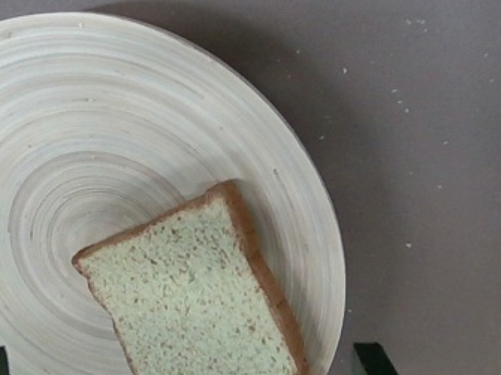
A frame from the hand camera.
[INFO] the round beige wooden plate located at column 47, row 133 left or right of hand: Left.
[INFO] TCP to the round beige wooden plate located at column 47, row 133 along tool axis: 19.1 centimetres.
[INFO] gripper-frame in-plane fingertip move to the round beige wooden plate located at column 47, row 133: Left: 9.1 centimetres; up: 4.4 centimetres.
